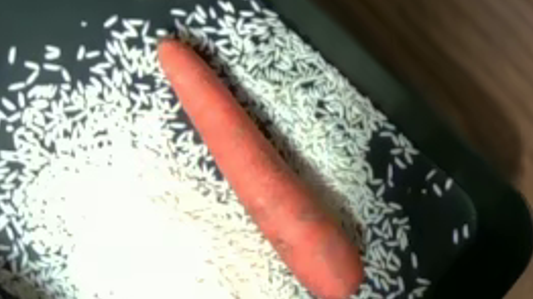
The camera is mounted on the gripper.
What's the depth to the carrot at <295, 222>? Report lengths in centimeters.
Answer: 27.7
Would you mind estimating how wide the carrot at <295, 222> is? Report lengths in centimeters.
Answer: 2.3
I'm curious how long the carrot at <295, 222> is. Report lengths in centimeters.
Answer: 13.6
